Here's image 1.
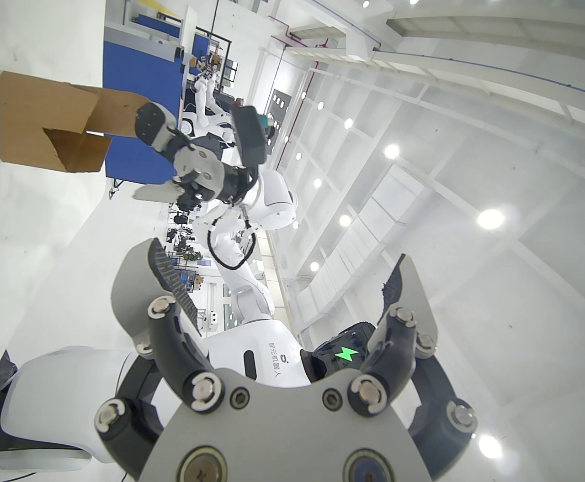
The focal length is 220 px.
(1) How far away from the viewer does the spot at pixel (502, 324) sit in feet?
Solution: 10 ft
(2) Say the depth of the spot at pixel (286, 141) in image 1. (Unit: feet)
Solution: 26 ft
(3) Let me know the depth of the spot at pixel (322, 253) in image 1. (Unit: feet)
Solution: 21 ft
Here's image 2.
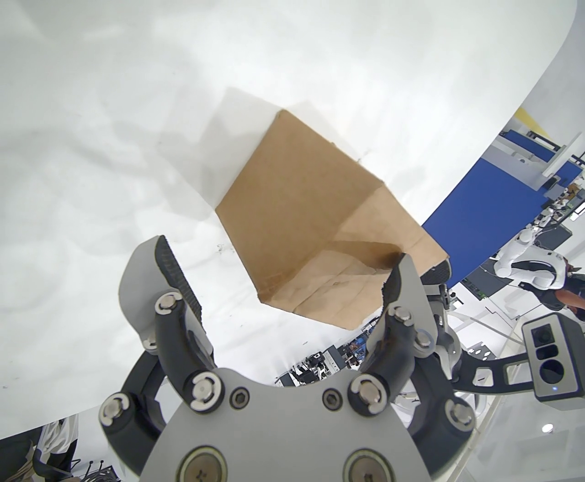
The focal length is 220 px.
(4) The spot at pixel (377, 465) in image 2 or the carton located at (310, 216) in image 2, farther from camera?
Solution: the carton located at (310, 216) in image 2
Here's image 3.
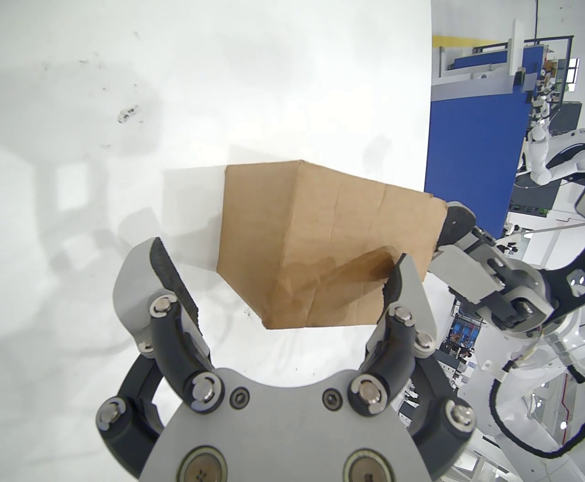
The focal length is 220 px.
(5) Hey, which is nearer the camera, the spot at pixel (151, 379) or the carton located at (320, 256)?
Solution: the spot at pixel (151, 379)
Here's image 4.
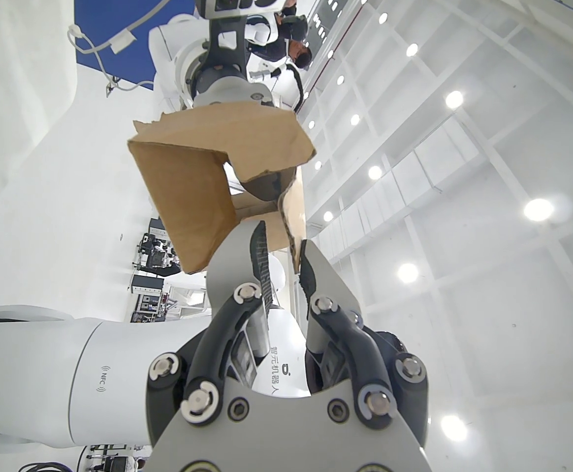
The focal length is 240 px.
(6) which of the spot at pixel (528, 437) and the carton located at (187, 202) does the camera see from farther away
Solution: the spot at pixel (528, 437)
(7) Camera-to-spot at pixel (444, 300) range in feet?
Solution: 14 ft
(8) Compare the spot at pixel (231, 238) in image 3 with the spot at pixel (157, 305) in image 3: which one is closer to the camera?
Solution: the spot at pixel (157, 305) in image 3
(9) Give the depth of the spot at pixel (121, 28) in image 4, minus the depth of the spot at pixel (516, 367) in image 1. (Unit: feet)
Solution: -7 ft
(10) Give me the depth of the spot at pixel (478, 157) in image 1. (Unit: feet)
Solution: 11 ft
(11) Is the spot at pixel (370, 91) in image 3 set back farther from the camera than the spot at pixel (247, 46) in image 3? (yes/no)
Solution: yes
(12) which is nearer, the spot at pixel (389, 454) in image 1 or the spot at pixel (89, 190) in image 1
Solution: the spot at pixel (389, 454) in image 1
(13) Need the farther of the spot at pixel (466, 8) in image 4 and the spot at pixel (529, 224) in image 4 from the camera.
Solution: the spot at pixel (466, 8) in image 4
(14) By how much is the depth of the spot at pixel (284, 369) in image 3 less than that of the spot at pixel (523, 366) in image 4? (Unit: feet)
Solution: 9 ft
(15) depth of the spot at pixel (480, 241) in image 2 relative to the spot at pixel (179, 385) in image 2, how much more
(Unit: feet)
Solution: 2 ft
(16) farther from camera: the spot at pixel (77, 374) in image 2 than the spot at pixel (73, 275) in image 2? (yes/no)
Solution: yes
